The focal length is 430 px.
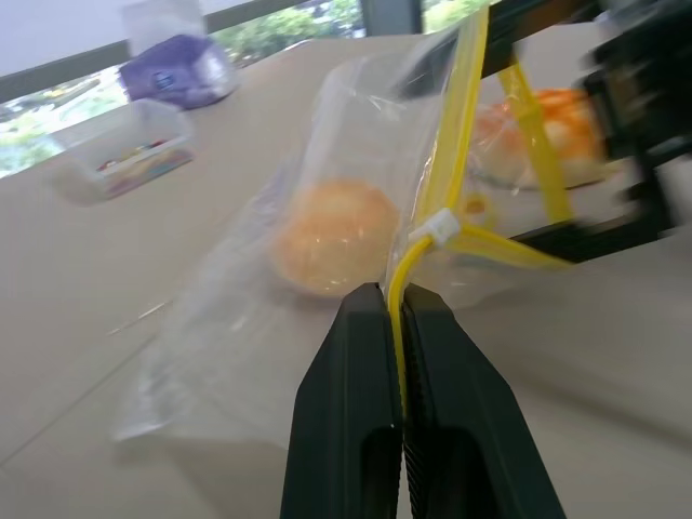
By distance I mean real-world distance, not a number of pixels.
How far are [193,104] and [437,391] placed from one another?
502 mm

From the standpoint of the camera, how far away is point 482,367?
67mm

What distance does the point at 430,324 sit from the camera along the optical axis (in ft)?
0.242

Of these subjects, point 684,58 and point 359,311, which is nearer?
point 359,311

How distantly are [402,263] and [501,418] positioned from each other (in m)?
0.034

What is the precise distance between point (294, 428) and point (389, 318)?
2.6 centimetres

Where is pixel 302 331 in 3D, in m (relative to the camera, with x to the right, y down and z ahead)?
(-0.018, 0.030, 0.180)

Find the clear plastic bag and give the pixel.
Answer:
(271, 314)

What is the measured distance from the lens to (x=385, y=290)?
0.296 feet

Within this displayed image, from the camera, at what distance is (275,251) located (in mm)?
215

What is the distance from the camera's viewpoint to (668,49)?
118 mm

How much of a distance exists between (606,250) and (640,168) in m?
0.029

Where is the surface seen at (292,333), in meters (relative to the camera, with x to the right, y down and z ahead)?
(-0.022, 0.031, 0.179)

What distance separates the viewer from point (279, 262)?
0.690 feet

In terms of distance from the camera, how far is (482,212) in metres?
0.201

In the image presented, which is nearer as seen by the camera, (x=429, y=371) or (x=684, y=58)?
(x=429, y=371)

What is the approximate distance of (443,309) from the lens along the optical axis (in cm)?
7.7
